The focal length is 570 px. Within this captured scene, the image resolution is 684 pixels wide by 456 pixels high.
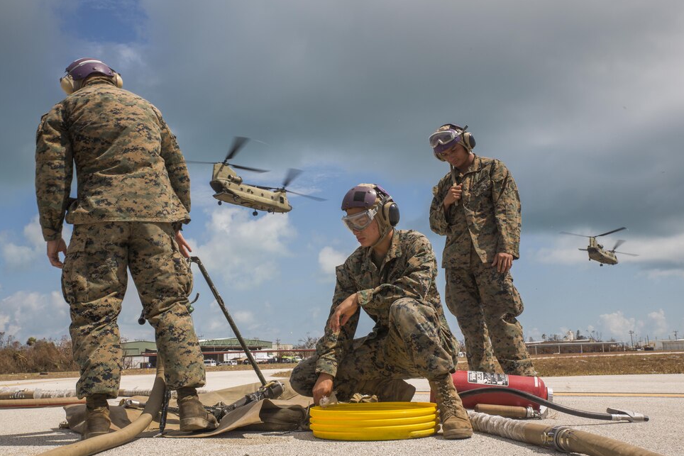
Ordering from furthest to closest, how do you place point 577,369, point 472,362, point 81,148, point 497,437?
point 577,369 → point 472,362 → point 81,148 → point 497,437

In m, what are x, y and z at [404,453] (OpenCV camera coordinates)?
(0.30, 1.09, 2.76)

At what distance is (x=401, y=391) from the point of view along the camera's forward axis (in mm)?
4332

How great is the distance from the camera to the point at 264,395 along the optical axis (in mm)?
4326

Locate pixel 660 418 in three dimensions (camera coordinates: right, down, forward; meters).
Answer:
(2.32, 1.39, 4.13)

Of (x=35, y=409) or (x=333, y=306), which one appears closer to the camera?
(x=333, y=306)

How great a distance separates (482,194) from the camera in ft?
18.3

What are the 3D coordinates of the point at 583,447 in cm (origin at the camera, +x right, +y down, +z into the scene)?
(107, 97, 252)

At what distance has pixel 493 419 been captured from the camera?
132 inches

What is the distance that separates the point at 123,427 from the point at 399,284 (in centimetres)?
194

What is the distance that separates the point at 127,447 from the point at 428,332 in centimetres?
184

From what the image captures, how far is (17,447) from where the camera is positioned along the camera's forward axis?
3336 mm

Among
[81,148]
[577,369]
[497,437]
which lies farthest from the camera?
[577,369]

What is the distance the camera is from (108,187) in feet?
12.1

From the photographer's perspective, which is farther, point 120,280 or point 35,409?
point 35,409

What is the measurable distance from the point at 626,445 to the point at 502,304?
2.87 m

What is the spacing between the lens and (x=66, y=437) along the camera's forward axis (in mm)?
3863

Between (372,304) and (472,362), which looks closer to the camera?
(372,304)

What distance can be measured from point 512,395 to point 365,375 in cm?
108

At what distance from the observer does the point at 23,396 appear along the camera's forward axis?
682 centimetres

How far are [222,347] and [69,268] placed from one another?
75.8 meters

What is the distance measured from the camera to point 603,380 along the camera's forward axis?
375 inches

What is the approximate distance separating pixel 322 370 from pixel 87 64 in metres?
2.81
